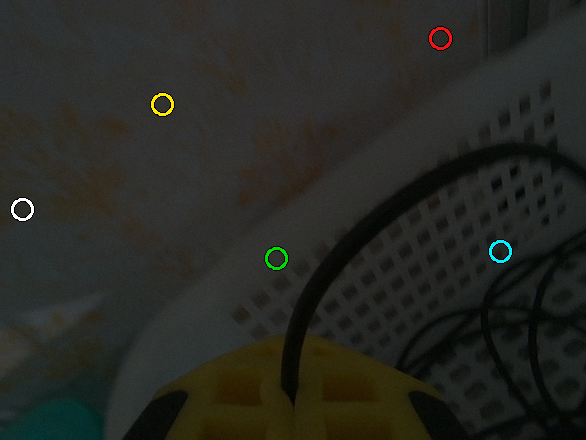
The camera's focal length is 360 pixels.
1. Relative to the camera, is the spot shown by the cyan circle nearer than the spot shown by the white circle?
nope
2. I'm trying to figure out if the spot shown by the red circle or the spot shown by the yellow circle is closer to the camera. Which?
the spot shown by the yellow circle
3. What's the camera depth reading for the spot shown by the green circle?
137 millimetres
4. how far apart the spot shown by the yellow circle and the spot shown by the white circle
63 millimetres
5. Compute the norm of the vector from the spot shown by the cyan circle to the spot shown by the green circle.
121 millimetres
